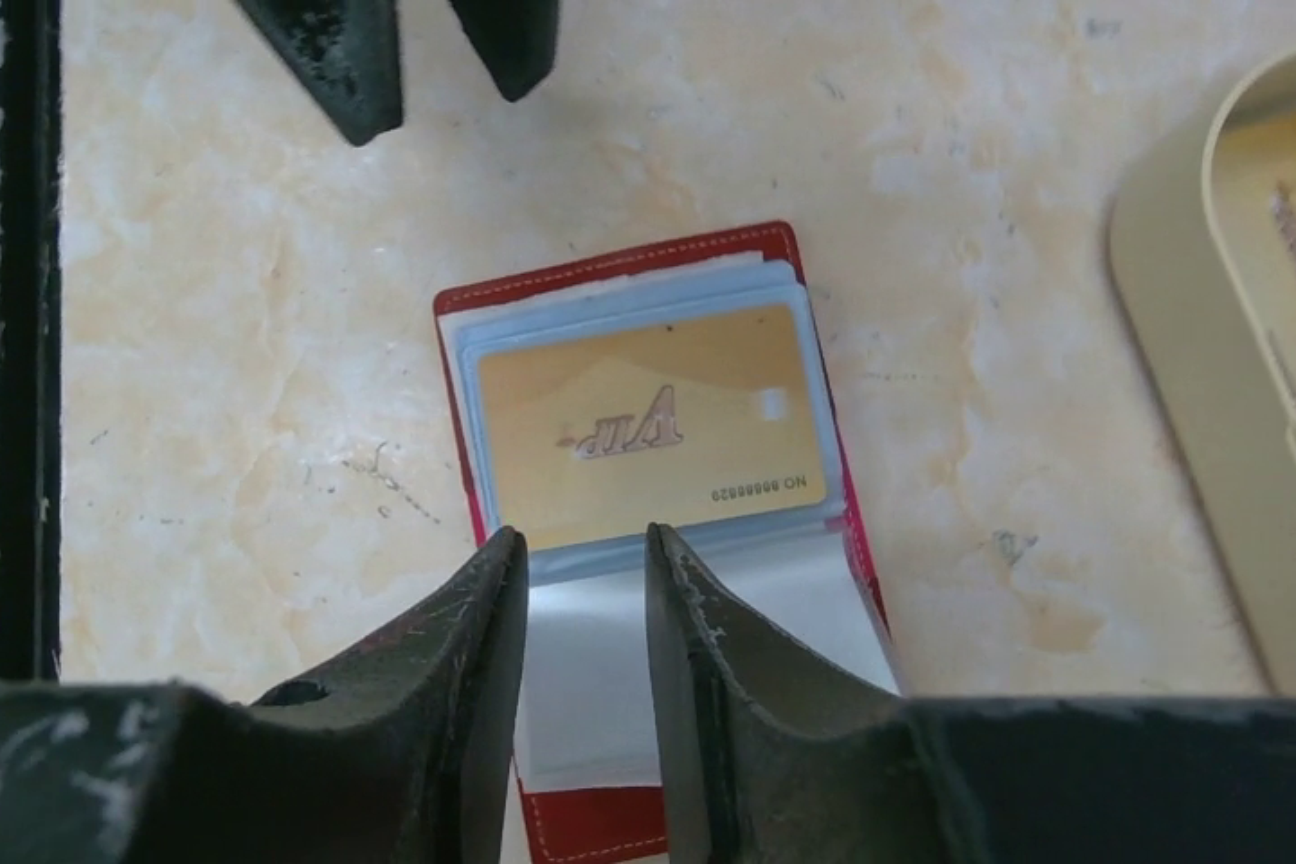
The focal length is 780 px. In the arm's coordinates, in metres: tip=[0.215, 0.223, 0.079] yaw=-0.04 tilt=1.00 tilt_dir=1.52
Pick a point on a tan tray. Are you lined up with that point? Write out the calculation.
Tan tray: at (1181, 274)
Where the gripper would land if lowered straight down: (586, 543)
Offset right in the image ≈ 0.146 m
Offset up in the image ≈ 0.065 m
Image right, in the arm's axes = (cos(yaw), sin(yaw)) = (cos(-0.04), sin(-0.04)) = (0.999, -0.040)
Image up, in the arm's axes = (-sin(yaw), cos(yaw)) = (0.040, 0.999)
Move = offset right × image right + offset up × image up = 0.146 × (0.999, -0.040) + 0.065 × (0.040, 0.999) = (0.148, 0.059) m
Goal = tip + move = (0.215, 0.223) + (0.148, 0.059) = (0.363, 0.282) m
Length of the move = √(0.148² + 0.059²) = 0.159 m
Lined up (within 0.02 m)? 0.159 ≥ 0.02, so no
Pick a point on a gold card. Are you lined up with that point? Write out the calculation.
Gold card: at (652, 418)
Where the gripper would land if lowered straight down: (586, 543)
Offset right in the image ≈ 0.017 m
Offset up in the image ≈ 0.033 m
Image right, in the arm's axes = (cos(yaw), sin(yaw)) = (cos(-0.04), sin(-0.04)) = (0.999, -0.040)
Image up, in the arm's axes = (-sin(yaw), cos(yaw)) = (0.040, 0.999)
Move = offset right × image right + offset up × image up = 0.017 × (0.999, -0.040) + 0.033 × (0.040, 0.999) = (0.018, 0.032) m
Goal = tip + move = (0.215, 0.223) + (0.018, 0.032) = (0.233, 0.255) m
Length of the move = √(0.018² + 0.032²) = 0.037 m
Lined up (within 0.02 m)? 0.037 ≥ 0.02, so no
